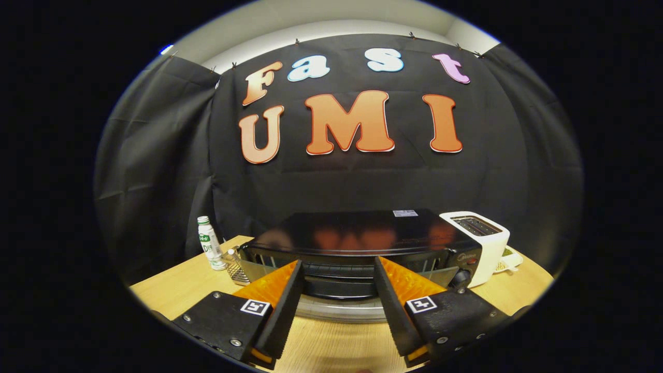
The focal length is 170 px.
* **which farther the green cap at pixel 203,219 or the point at 260,105:** The point at 260,105.
* **which farther the point at 403,281 or the point at 435,89:** The point at 435,89.
* **which farther the point at 244,85 or the point at 442,260:** The point at 244,85.
